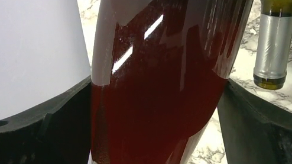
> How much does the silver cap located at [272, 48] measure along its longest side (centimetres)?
5.5 cm
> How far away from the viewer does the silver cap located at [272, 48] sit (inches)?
7.9 in
